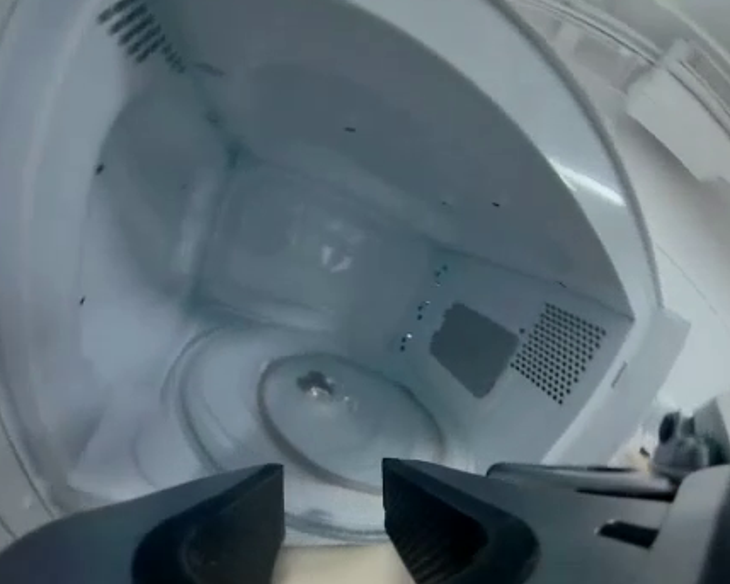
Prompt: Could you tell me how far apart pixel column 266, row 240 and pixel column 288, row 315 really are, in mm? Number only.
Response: 95

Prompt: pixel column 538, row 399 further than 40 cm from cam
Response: No.

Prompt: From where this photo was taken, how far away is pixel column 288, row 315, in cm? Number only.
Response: 30.9

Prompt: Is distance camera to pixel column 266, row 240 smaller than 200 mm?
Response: No.

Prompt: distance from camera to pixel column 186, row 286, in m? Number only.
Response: 0.235

